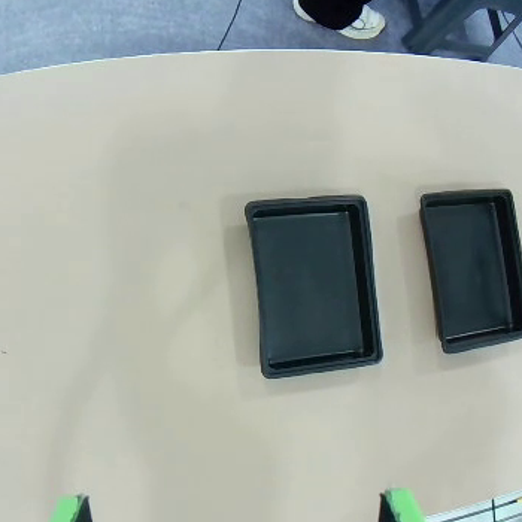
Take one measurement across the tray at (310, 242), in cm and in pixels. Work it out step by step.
Physical size ≈ 18.9 cm
Opposite edges: (305, 198), (322, 370)
Apparent size = √((322 − 305)² + (370 − 198)²) = 173 px
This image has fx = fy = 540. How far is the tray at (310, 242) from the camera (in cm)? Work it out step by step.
Distance from the camera = focal length × physical size / apparent size = 540 × 18.9 / 173 = 59.0 cm
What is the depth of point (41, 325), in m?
0.563
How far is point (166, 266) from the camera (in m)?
0.578
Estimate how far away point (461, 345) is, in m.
0.602
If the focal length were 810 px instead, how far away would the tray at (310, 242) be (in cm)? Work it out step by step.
Distance from the camera = focal length × physical size / apparent size = 810 × 18.9 / 173 = 88.5 cm
